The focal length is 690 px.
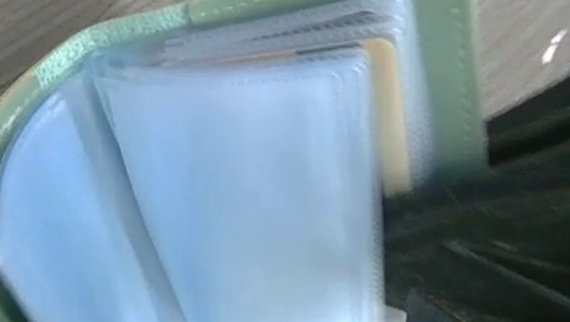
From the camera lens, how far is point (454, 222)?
0.494 feet

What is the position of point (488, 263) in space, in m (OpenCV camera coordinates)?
(0.044, 0.023, 0.156)

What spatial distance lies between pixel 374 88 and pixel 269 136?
0.076 feet

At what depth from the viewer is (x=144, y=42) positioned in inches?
5.76

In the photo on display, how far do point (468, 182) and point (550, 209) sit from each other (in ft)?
0.059

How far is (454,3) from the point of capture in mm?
137

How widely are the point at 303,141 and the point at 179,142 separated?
2.5 centimetres

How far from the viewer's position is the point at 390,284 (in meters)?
0.167

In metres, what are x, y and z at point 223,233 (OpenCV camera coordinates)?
(-0.013, 0.016, 0.147)

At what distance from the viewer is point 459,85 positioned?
0.476 ft

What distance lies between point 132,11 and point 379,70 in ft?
0.431

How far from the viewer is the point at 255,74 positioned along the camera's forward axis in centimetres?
13.2

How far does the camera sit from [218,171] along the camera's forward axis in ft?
0.460

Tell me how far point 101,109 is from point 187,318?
5.3cm

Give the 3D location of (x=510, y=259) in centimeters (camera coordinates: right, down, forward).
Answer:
(4.9, 2.2, 15.5)

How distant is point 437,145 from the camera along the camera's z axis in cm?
15.2

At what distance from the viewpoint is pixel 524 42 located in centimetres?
38.8

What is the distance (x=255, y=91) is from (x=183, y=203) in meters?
0.029
